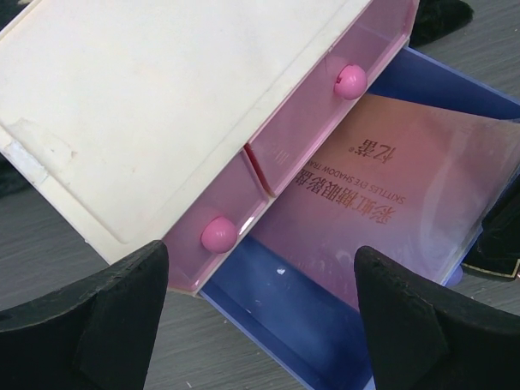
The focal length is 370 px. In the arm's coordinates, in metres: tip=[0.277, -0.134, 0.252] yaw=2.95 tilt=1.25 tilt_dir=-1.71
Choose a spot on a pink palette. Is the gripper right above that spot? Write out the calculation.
Pink palette: at (397, 188)
Where the gripper would land: (259, 254)
Error right in the picture ≈ 0.076 m
Error up in the picture ≈ 0.062 m
Picture right, in the arm's axes = (cos(yaw), sin(yaw)) = (cos(2.95), sin(2.95)) = (-0.982, 0.190)
Picture up, in the arm's axes = (-sin(yaw), cos(yaw)) = (-0.190, -0.982)
Move = error right · picture right + error up · picture up = 0.076 · (-0.982, 0.190) + 0.062 · (-0.190, -0.982) = (-0.086, -0.046) m
Goal = tip + move = (0.277, -0.134) + (-0.086, -0.046) = (0.191, -0.180) m
Length of the move = √((-0.086)² + (-0.046)²) = 0.098 m
Lined up (within 0.02 m)? 0.098 ≥ 0.02, so no
